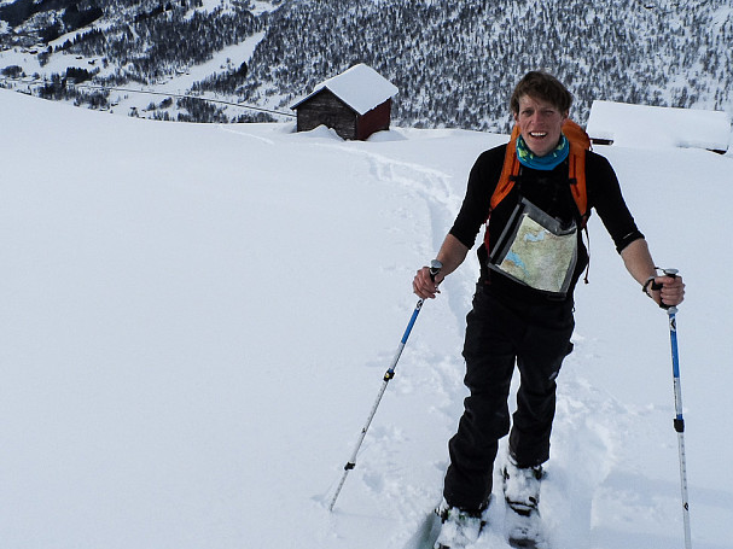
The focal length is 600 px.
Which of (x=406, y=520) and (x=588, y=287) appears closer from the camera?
(x=406, y=520)

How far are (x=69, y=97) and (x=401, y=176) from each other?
3114 inches

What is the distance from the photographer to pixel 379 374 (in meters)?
4.24

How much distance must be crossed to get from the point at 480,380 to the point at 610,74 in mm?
85311

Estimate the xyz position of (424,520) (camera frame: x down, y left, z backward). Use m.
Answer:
(1.20, -0.29, -3.02)

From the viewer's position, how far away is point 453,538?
2862 millimetres

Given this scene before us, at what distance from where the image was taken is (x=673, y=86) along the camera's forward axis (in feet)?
249

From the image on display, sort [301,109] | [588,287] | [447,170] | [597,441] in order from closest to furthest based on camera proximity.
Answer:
[597,441], [588,287], [447,170], [301,109]

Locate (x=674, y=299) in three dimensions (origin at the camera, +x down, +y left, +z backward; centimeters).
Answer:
(11, -133, -261)

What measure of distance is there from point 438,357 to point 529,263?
195cm

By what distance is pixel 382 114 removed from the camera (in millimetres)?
35287

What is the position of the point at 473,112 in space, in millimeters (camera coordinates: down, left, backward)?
(-19308, -12858, -70324)

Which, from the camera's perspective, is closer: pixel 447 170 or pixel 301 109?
pixel 447 170

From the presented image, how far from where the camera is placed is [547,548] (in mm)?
2883

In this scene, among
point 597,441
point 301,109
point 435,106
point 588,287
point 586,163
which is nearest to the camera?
point 586,163

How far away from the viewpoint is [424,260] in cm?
677

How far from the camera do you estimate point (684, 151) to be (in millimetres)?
16265

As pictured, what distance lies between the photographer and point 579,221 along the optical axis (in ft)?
8.97

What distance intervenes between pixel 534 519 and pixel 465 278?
3673 millimetres

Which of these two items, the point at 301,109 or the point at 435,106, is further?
the point at 435,106

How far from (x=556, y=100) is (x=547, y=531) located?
2063 mm

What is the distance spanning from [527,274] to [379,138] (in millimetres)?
30387

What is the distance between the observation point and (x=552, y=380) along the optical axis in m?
3.01
